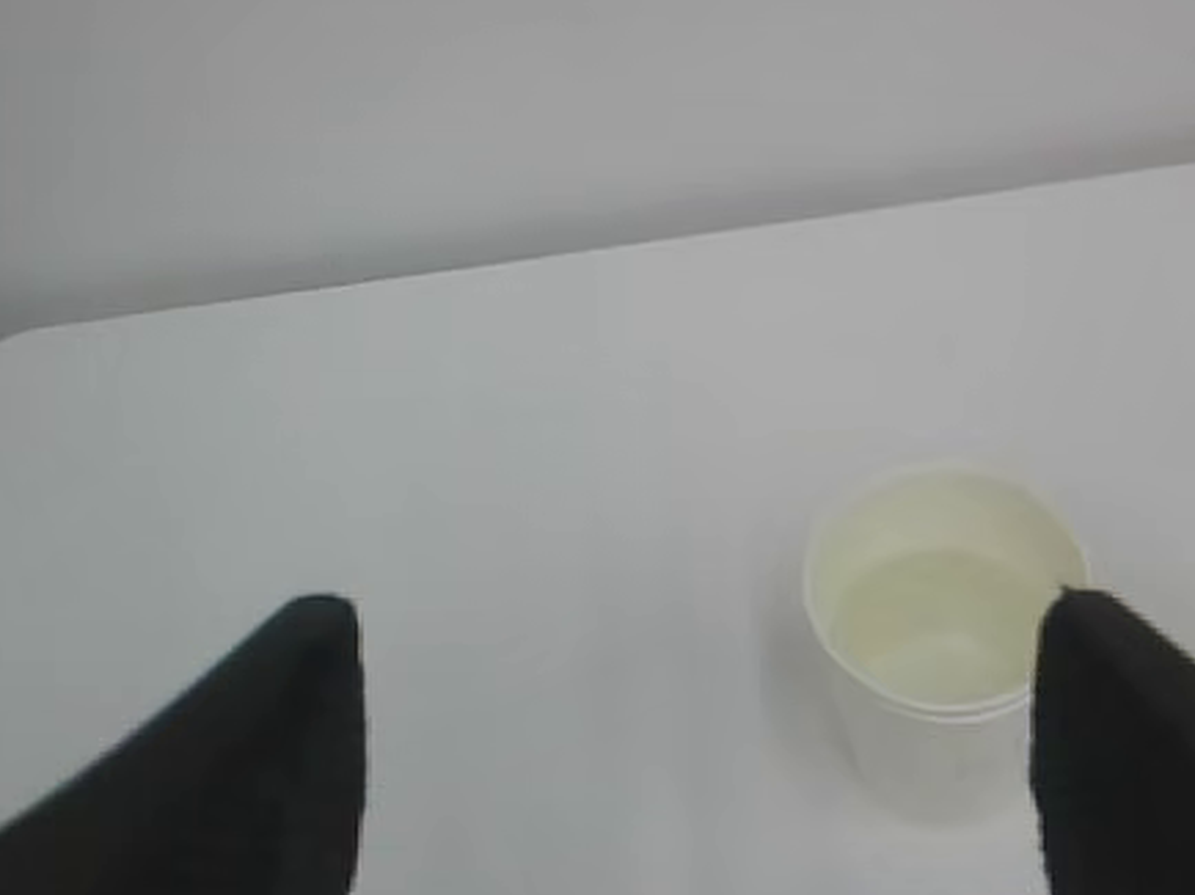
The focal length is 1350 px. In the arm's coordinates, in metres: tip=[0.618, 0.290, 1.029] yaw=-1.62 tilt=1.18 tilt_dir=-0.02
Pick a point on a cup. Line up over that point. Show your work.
Cup: pixel (945, 632)
Spot straight below the gripper: below the image
Offset right in the image ~ 0.062 m
Offset up in the image ~ 0.175 m
Image right, in the arm's axes = (cos(yaw), sin(yaw)) = (cos(-1.62), sin(-1.62)) = (-0.049, -0.999)
Image up, in the arm's axes = (-sin(yaw), cos(yaw)) = (0.999, -0.049)
Move = offset right * image right + offset up * image up = 0.062 * (-0.049, -0.999) + 0.175 * (0.999, -0.049) = (0.172, -0.071) m
Target = tip + move = (0.618, 0.290) + (0.172, -0.071) = (0.790, 0.219) m
Distance to move = sqrt(0.172**2 + (-0.071)**2) = 0.186 m
Lined up before the move (within 0.02 m)? 0.186 >= 0.02, so no
